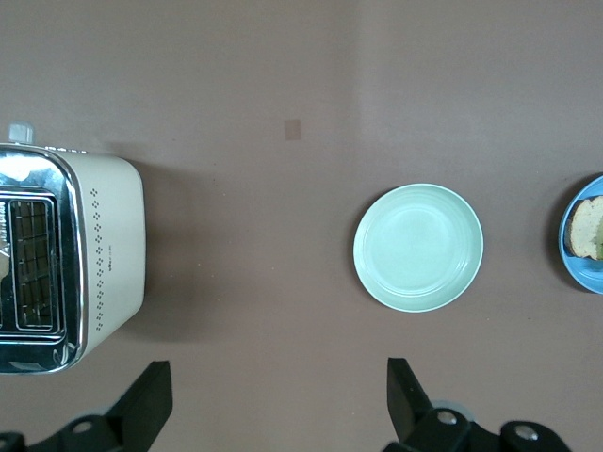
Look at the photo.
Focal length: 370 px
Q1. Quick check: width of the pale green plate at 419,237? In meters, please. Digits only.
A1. 0.198

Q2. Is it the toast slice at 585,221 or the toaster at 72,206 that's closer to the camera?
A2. toaster

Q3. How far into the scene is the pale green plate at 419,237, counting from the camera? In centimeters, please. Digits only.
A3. 56.4

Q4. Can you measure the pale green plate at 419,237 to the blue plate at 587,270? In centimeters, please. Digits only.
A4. 27.8

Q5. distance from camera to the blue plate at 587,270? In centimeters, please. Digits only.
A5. 57.7

